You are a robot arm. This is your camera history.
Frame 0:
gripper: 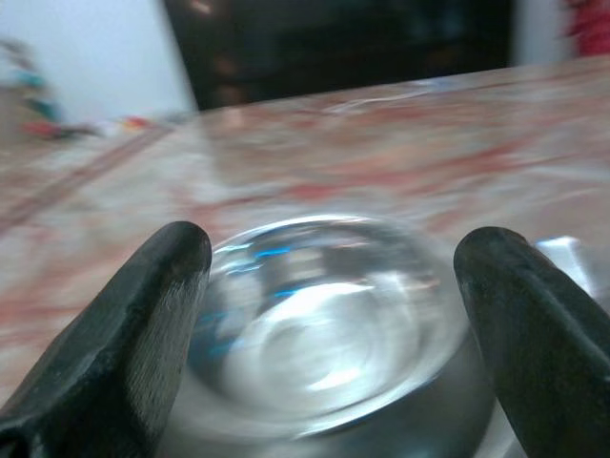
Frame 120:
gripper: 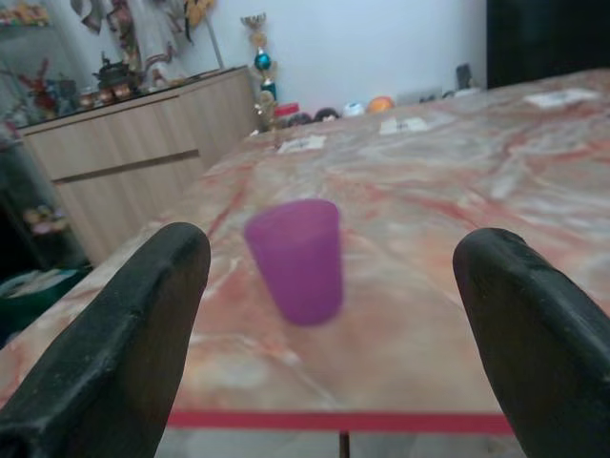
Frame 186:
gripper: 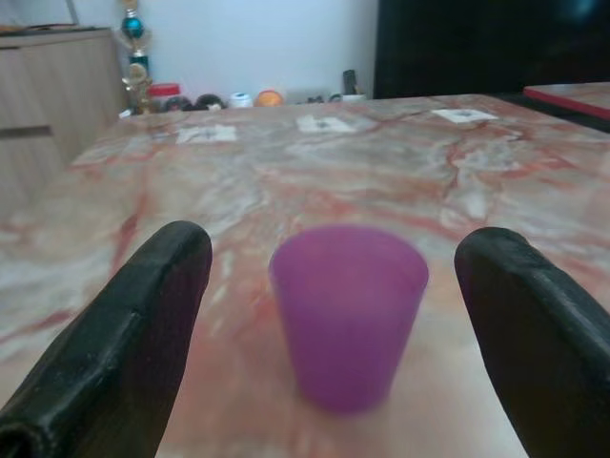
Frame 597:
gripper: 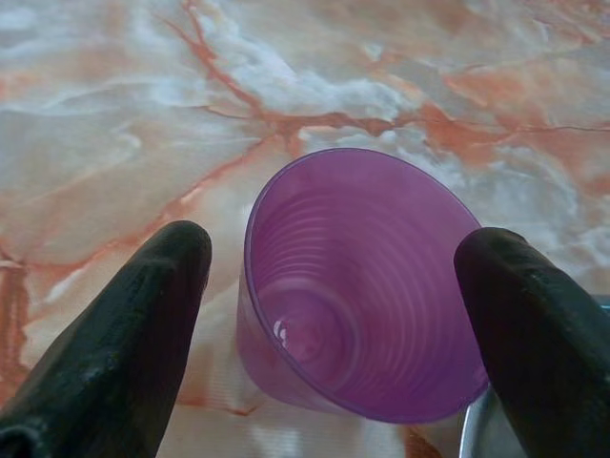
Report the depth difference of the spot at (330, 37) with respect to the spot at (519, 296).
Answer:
212 mm farther.
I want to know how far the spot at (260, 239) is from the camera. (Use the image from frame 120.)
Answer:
Estimated at 276 mm.
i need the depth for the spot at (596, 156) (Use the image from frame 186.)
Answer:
The camera is 543 mm from the spot at (596, 156).
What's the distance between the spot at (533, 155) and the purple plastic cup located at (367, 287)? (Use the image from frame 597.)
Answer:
My estimate is 187 mm.
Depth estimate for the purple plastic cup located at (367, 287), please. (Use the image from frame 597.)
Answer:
It's roughly 159 mm from the lens.
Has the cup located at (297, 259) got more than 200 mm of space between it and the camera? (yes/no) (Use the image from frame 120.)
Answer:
Yes.
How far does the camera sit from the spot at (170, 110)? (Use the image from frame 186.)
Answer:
Around 1230 mm.
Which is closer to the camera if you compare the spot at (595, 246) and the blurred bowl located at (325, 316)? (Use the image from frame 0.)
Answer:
Pretty sure it's the blurred bowl located at (325, 316).
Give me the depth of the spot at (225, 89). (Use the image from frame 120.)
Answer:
About 1286 mm.
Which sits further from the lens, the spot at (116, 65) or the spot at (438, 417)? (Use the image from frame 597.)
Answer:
The spot at (116, 65) is farther.
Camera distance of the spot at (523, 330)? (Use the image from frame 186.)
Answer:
Approximately 73 mm.
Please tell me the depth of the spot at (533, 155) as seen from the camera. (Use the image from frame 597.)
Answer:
Approximately 268 mm.
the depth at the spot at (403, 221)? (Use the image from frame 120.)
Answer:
I'd say 418 mm.
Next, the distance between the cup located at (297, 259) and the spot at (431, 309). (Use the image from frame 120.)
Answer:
About 110 mm apart.
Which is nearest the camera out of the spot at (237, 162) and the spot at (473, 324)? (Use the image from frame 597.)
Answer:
The closer one is the spot at (473, 324).
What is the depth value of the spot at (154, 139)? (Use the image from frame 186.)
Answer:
Roughly 676 mm from the viewpoint.
